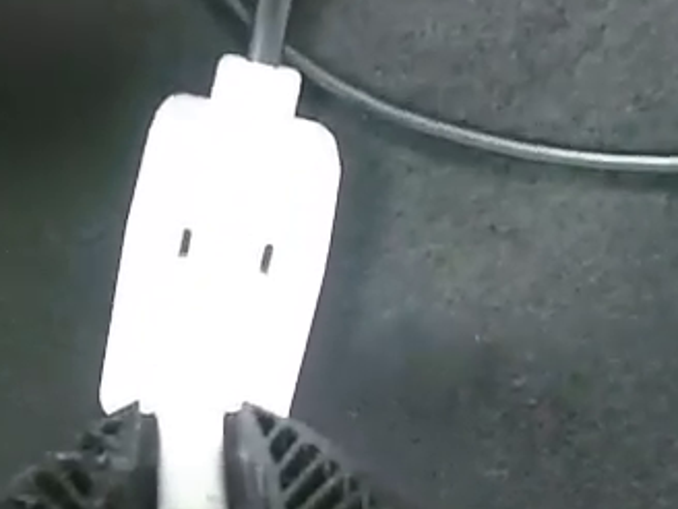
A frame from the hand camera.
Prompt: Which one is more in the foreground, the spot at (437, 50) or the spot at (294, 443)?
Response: the spot at (294, 443)

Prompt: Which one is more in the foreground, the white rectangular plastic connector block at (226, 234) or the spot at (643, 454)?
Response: the white rectangular plastic connector block at (226, 234)

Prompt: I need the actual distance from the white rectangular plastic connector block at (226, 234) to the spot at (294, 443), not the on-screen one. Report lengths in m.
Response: 0.032 meters

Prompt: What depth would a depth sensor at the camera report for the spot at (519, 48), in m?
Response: 0.145 meters

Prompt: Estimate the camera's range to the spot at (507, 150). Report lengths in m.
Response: 0.148 meters

